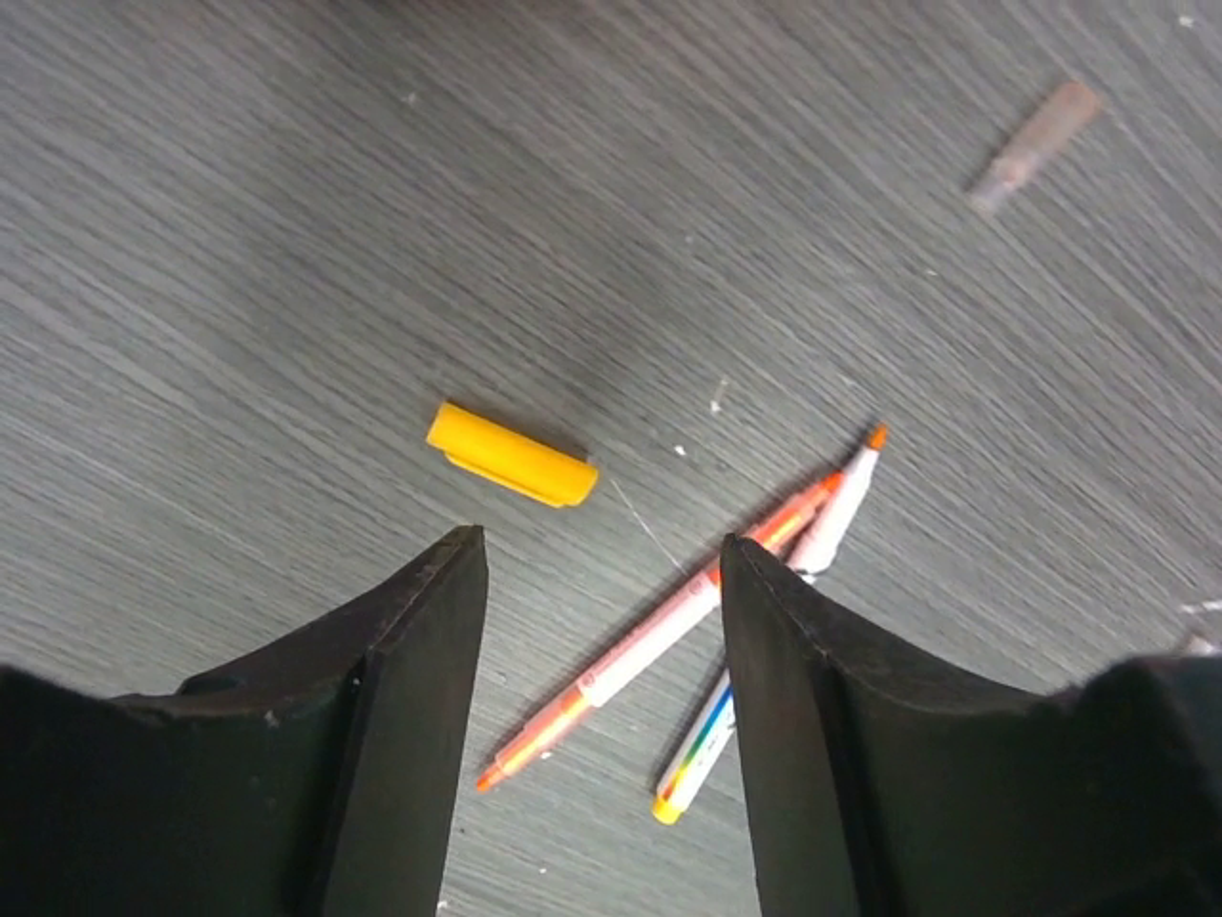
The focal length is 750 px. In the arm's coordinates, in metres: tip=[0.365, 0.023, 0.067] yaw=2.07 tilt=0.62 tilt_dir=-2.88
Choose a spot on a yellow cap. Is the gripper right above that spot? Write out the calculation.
Yellow cap: at (478, 444)
Spot straight below the gripper: (575, 487)
Error right in the picture ≈ -0.023 m
Error up in the picture ≈ 0.012 m
Picture right, in the arm's axes = (cos(yaw), sin(yaw)) = (cos(2.07), sin(2.07)) = (-0.479, 0.878)
Picture up, in the arm's axes = (-sin(yaw), cos(yaw)) = (-0.878, -0.479)
Move = error right × picture right + error up × picture up = -0.023 × (-0.479, 0.878) + 0.012 × (-0.878, -0.479) = (0.000, -0.026) m
New position = tip + move = (0.365, 0.023) + (0.000, -0.026) = (0.365, -0.003) m
Length of the move = √(0.000² + (-0.026)²) = 0.026 m
Lined up (within 0.02 m)? 0.026 ≥ 0.02, so no
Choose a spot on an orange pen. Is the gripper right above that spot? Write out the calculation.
Orange pen: at (684, 610)
Spot straight below the gripper: (575, 487)
Error right in the picture ≈ 0.031 m
Error up in the picture ≈ -0.037 m
Picture right, in the arm's axes = (cos(yaw), sin(yaw)) = (cos(2.07), sin(2.07)) = (-0.479, 0.878)
Picture up, in the arm's axes = (-sin(yaw), cos(yaw)) = (-0.878, -0.479)
Move = error right × picture right + error up × picture up = 0.031 × (-0.479, 0.878) + (-0.037) × (-0.878, -0.479) = (0.018, 0.045) m
New position = tip + move = (0.365, 0.023) + (0.018, 0.045) = (0.383, 0.068) m
Length of the move = √(0.018² + 0.045²) = 0.048 m
Lined up (within 0.02 m)? 0.048 ≥ 0.02, so no
